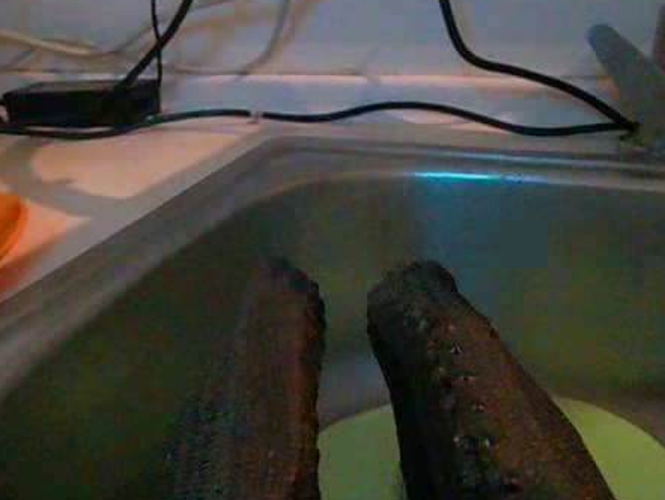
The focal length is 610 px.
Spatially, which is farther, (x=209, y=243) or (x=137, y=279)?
(x=209, y=243)

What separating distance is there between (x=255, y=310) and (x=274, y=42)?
448 millimetres

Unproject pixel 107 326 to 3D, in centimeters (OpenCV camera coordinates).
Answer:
(-9.7, 3.3, 25.6)

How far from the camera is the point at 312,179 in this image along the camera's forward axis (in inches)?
15.33

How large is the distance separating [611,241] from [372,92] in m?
0.21

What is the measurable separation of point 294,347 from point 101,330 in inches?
8.01

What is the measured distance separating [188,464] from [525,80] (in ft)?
1.39

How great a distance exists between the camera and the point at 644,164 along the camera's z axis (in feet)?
1.21

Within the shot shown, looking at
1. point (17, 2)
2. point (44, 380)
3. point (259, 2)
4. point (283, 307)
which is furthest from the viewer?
point (17, 2)

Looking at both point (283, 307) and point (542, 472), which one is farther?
point (283, 307)

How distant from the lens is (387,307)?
0.09m

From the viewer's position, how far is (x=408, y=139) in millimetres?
438

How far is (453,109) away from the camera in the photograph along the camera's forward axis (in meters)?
0.45

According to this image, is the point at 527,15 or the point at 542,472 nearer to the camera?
the point at 542,472

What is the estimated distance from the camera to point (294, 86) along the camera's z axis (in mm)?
494

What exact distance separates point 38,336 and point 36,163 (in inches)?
9.68

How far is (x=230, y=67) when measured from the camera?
51.4cm

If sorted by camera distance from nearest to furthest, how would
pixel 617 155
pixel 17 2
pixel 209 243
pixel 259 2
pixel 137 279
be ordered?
pixel 137 279
pixel 209 243
pixel 617 155
pixel 259 2
pixel 17 2

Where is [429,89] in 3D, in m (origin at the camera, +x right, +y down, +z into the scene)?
(0.073, -0.122, 0.459)

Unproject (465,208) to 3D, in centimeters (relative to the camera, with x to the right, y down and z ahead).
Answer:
(8.5, -2.6, 38.8)

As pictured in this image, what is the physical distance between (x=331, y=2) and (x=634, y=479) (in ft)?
1.25

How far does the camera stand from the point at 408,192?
394 mm

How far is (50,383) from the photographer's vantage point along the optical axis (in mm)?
224
